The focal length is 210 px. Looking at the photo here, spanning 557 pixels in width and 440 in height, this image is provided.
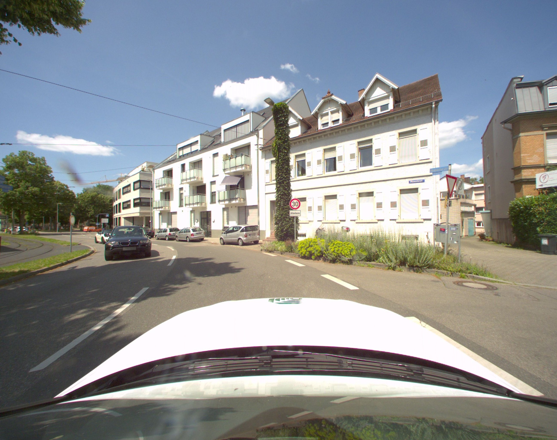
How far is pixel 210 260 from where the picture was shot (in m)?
8.88

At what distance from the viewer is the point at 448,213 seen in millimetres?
31152

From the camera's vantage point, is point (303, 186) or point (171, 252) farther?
point (303, 186)

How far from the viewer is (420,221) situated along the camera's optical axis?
1261 centimetres

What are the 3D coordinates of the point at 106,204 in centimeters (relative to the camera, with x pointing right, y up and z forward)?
(-6747, 546, 7982)

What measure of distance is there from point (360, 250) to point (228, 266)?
4.97 meters

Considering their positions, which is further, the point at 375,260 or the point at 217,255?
the point at 217,255

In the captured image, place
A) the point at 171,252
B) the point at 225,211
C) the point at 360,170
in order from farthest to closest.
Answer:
1. the point at 225,211
2. the point at 360,170
3. the point at 171,252

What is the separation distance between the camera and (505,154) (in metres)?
15.4

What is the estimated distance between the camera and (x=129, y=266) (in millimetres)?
8231

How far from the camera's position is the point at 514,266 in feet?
23.4

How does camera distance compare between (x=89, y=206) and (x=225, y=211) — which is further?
(x=89, y=206)

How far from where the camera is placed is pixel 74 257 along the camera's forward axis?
10463 millimetres

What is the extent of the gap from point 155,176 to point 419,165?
33.7 metres

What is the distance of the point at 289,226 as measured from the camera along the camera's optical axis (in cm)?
1176

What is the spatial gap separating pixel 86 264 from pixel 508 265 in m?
16.4

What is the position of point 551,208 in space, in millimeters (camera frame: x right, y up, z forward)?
(12539, 491, 9705)

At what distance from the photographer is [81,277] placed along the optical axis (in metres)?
6.43

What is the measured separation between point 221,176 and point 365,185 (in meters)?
15.3

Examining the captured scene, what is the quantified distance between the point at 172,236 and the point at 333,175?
61.4 ft

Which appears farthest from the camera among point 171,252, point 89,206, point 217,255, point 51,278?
point 89,206

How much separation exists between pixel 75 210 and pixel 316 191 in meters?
97.3

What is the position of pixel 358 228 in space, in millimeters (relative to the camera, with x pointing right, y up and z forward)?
(5370, -686, 14627)
